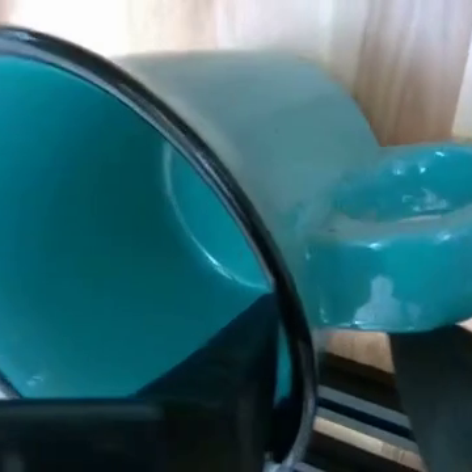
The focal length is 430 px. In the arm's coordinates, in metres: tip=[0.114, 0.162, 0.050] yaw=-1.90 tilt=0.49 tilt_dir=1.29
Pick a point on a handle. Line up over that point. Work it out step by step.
Handle: pixel (437, 236)
Where the gripper would land: (335, 314)
Error right in the image ≈ 0.025 m
Error up in the image ≈ 0.031 m
Image right, in the arm's axes = (cos(yaw), sin(yaw)) = (cos(-1.90), sin(-1.90)) = (-0.323, -0.946)
Image up, in the arm's axes = (-sin(yaw), cos(yaw)) = (0.946, -0.323)
Move = error right · image right + error up · image up = 0.025 · (-0.323, -0.946) + 0.031 · (0.946, -0.323) = (0.021, -0.034) m
Target = tip + move = (0.114, 0.162) + (0.021, -0.034) = (0.135, 0.128) m
Length of the move = √(0.021² + (-0.034)²) = 0.040 m
Lined up before the move (within 0.02 m)? 0.040 ≥ 0.02, so no
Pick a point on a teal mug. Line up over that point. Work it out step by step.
Teal mug: pixel (71, 236)
Where the gripper would land: (335, 314)
Error right in the image ≈ -0.094 m
Error up in the image ≈ 0.007 m
Image right, in the arm's axes = (cos(yaw), sin(yaw)) = (cos(-1.90), sin(-1.90)) = (-0.323, -0.946)
Image up, in the arm's axes = (-sin(yaw), cos(yaw)) = (0.946, -0.323)
Move = error right · image right + error up · image up = -0.094 · (-0.323, -0.946) + 0.007 · (0.946, -0.323) = (0.037, 0.087) m
Target = tip + move = (0.114, 0.162) + (0.037, 0.087) = (0.151, 0.249) m
Length of the move = √(0.037² + 0.087²) = 0.095 m
Lined up before the move (within 0.02 m)? 0.095 ≥ 0.02, so no
